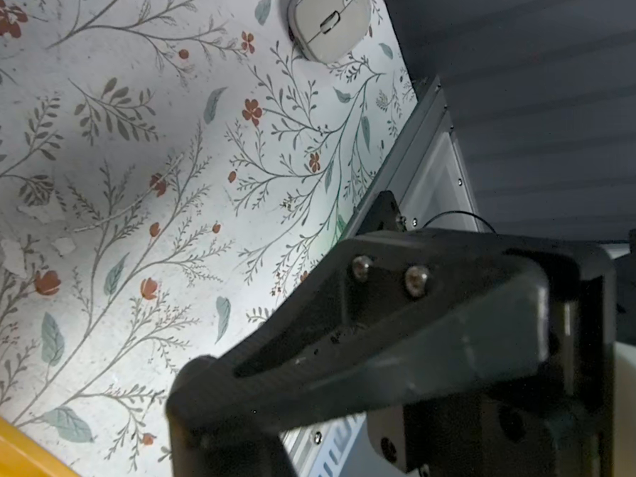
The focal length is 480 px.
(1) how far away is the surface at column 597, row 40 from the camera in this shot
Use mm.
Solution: The distance between the lens and the surface at column 597, row 40 is 516 millimeters.
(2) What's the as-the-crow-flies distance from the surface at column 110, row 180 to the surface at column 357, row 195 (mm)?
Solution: From the surface at column 110, row 180 to the surface at column 357, row 195 it is 245 millimeters.
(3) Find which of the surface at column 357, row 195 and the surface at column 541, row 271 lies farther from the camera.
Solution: Checking the surface at column 357, row 195 against the surface at column 541, row 271, the farther from the camera turns out to be the surface at column 357, row 195.
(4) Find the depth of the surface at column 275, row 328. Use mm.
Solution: The surface at column 275, row 328 has a depth from the camera of 115 millimeters.
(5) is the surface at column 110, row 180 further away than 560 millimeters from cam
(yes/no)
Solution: No
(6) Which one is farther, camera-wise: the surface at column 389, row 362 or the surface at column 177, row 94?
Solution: From the camera's viewpoint, the farther of the surface at column 389, row 362 and the surface at column 177, row 94 is the surface at column 177, row 94.
